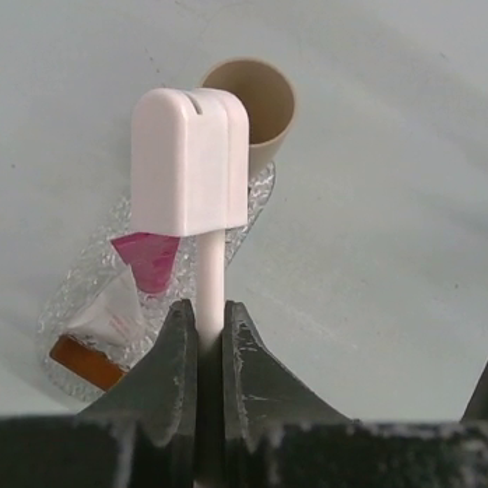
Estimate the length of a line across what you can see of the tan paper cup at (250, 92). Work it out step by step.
Real size: about 7.9 cm
Edges: (234, 61), (279, 149)
Apparent size = sqrt((279 - 234)^2 + (149 - 61)^2) = 99 px
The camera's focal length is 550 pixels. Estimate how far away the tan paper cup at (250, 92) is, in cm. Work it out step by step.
Depth = focal length * real size / apparent size = 550 * 7.9 / 99 = 43.9 cm
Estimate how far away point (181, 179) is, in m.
0.105
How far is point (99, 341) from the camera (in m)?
0.397
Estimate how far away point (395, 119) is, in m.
0.558
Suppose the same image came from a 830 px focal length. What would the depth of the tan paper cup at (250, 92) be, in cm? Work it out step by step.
Depth = focal length * real size / apparent size = 830 * 7.9 / 99 = 66.2 cm
